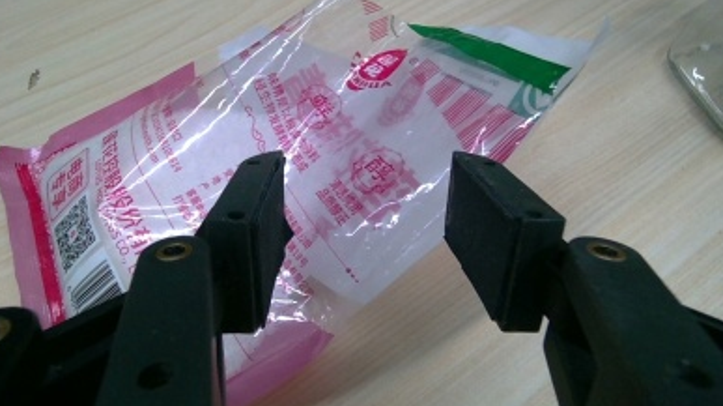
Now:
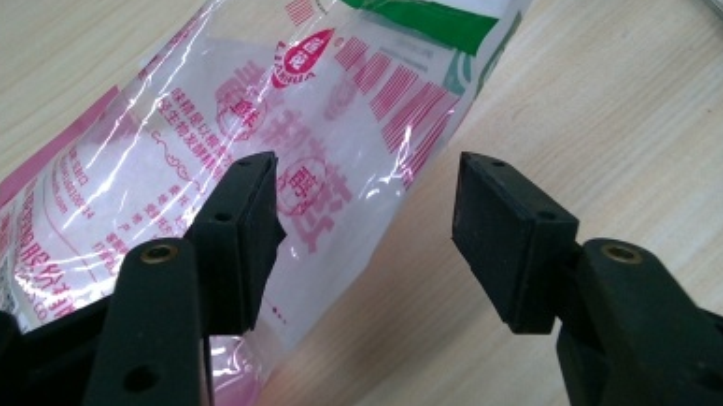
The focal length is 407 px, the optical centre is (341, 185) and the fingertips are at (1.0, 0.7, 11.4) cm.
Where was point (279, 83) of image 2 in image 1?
[354, 86]
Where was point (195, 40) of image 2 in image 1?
[294, 35]
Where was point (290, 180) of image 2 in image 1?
[366, 166]
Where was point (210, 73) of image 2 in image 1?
[296, 66]
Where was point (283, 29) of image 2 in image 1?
[361, 41]
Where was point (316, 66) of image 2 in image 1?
[392, 77]
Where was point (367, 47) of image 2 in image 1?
[440, 69]
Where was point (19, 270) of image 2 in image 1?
[103, 208]
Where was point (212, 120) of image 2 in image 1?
[293, 106]
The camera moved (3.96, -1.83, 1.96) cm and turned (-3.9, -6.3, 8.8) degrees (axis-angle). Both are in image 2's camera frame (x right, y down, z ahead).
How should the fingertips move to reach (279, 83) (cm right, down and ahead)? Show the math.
Same point in image 1: (354, 86)
Lens distortion: small
Corrected for the turn = (354, 86) rotated by (3.9, 6.3, -8.8) degrees = (382, 51)
Disparity in x = 382 - 279 = 103 px
Pixels from centre = 382 - 341 = 41 px
Depth = (focal length · move right - pixels from centre · move ahead) / disparity = (407 · 3.96 - 41 · 1.96) / 103 = (1611.72 - 80.36) / 103 = 1531.36 / 103 = 14.9 cm
Right of the camera = (x - centre x) · depth / focal length = (279 - 341) · 14.9 / 407 = -2.3 cm
Down from the camera = (y - centre y) · depth / focal length = (83 - 185) · 14.9 / 407 = -3.7 cm
Offset = (right, down, depth) - fingertips = (-2.3, -3.7, 14.9) - (1.0, 0.7, 11.4) = (-3.3, -4.4, 3.5) cm
Between the fingers? no
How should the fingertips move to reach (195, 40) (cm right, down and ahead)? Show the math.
Same point in image 1: (294, 35)
Lens distortion: small
Corrected for the turn = (294, 35) rotated by (3.9, 6.3, -8.8) degrees = (313, 10)
Disparity in x = 313 - 195 = 118 px
Pixels from centre = 313 - 341 = -28 px
Depth = (focal length · move right - pixels from centre · move ahead) / disparity = (407 · 3.96 - (-28) · 1.96) / 118 = (1611.72 - (-54.88)) / 118 = 1666.6 / 118 = 14.1 cm
Right of the camera = (x - centre x) · depth / focal length = (195 - 341) · 14.1 / 407 = -5.1 cm
Down from the camera = (y - centre y) · depth / focal length = (40 - 185) · 14.1 / 407 = -5.0 cm
Offset = (right, down, depth) - fingertips = (-5.1, -5.0, 14.1) - (1.0, 0.7, 11.4) = (-6.1, -5.7, 2.7) cm
Between the fingers? no
